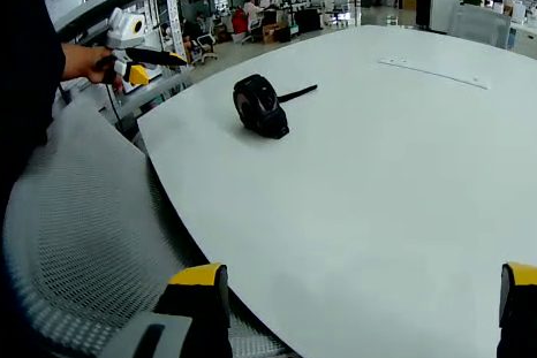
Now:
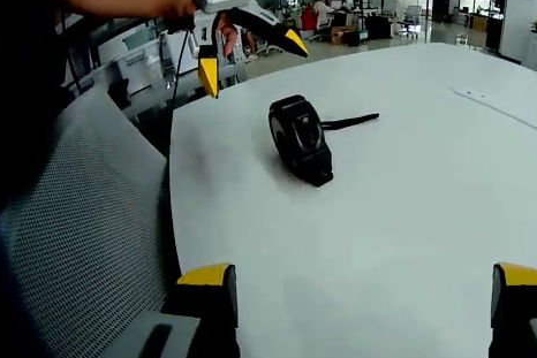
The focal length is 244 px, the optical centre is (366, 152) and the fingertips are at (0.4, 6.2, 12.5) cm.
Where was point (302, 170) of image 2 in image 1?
[264, 128]
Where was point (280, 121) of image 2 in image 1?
[245, 94]
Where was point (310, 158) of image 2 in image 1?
[269, 117]
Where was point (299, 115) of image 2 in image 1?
[258, 87]
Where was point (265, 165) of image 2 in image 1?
[232, 133]
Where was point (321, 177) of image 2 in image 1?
[280, 131]
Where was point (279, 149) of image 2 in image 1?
[243, 118]
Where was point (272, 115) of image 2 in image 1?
[237, 92]
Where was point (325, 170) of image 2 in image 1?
[283, 125]
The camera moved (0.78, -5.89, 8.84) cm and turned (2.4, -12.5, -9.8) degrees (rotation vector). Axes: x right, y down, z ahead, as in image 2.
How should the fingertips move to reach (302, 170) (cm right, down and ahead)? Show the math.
Same point in image 1: (264, 128)
Lens distortion: too large to triangulate
Estimated depth ≈ 26.9 cm
Right of the camera ≈ -7.2 cm
Down from the camera ≈ 2.1 cm
From the fingertips = (right, down, depth) − fingertips = (-7.2, 2.1, 26.9) − (0.4, 6.2, 12.5) = (-7.6, -4.1, 14.4) cm
Is that point where the fingertips would close? no
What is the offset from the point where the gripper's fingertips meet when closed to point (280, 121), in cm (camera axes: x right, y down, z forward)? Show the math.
Same point in image 1: (245, 94)
Lens distortion: too large to triangulate
Estimated depth ≈ 26.0 cm
Right of the camera ≈ -9.6 cm
Down from the camera ≈ -3.5 cm
From the fingertips = (right, down, depth) − fingertips = (-9.6, -3.5, 26.0) − (0.4, 6.2, 12.5) = (-10.0, -9.7, 13.5) cm
Is that point where the fingertips would close? no
